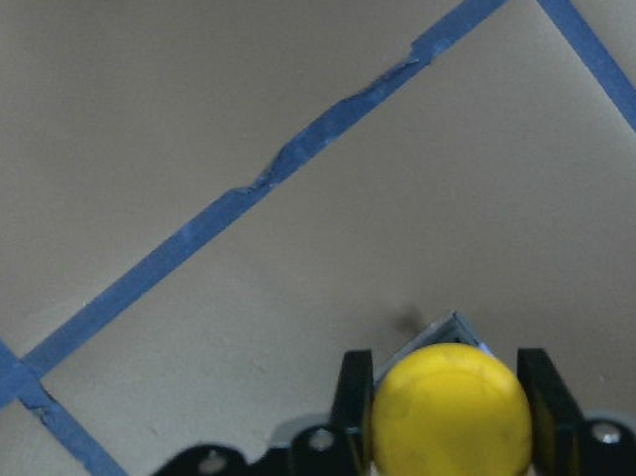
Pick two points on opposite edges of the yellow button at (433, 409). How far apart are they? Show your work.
Actual span ≈ 3.7 cm
Endpoints: (372, 409), (529, 409)
Apparent span = 529 − 372 = 157 px
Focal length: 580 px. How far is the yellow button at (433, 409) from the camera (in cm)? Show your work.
Distance = focal length × actual span / apparent span = 580 × 3.7 / 157 = 13.7 cm
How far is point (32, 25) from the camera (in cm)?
20.1
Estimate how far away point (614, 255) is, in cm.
22.4
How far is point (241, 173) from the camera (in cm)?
21.1
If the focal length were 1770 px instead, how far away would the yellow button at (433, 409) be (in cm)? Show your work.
Distance = focal length × actual span / apparent span = 1770 × 3.7 / 157 = 41.7 cm
